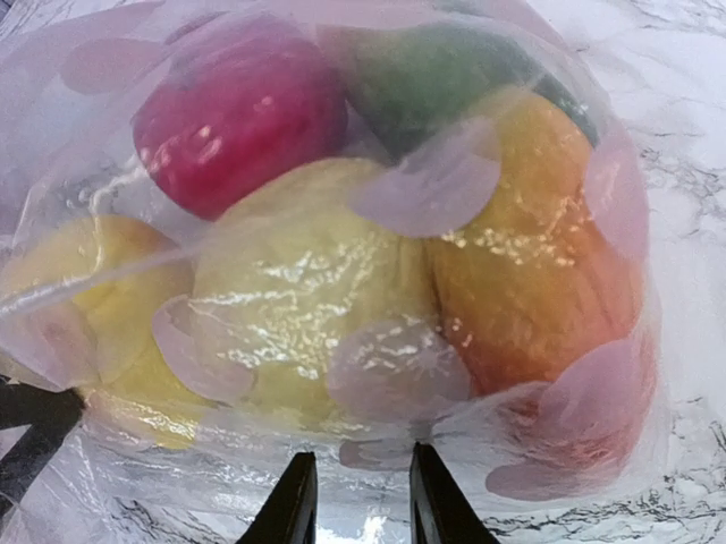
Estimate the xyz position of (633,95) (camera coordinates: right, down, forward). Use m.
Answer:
(0.126, -0.078, 0.133)

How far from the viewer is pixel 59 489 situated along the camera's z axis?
162mm

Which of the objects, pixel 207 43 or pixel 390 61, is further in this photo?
pixel 207 43

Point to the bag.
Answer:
[374,375]

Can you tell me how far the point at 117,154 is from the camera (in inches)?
7.47

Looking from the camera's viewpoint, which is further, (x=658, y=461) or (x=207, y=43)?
(x=207, y=43)

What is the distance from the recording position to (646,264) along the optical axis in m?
0.122

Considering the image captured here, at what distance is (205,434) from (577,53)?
224 millimetres

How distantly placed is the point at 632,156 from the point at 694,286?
0.059 m

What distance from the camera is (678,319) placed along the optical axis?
0.115 meters

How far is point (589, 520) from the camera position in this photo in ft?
0.359

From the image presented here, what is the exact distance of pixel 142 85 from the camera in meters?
0.198

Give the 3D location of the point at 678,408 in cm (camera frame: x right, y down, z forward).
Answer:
(12.6, 5.4, 10.9)

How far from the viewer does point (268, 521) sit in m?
0.061

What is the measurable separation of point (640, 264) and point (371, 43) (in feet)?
0.459

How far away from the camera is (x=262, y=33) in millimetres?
181

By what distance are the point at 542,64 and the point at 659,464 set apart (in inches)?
6.65
